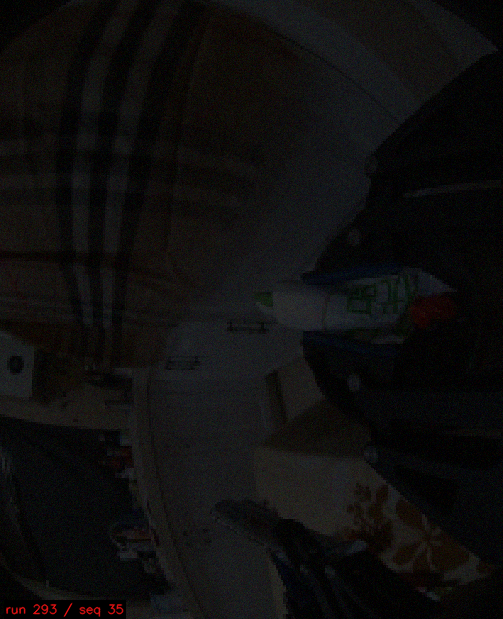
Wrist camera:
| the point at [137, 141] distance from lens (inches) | 6.2 |
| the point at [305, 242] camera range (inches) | 15.6 |
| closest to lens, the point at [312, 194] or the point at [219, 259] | point at [312, 194] |
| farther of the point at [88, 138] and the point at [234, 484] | point at [234, 484] |
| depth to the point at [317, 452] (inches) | 8.9 |
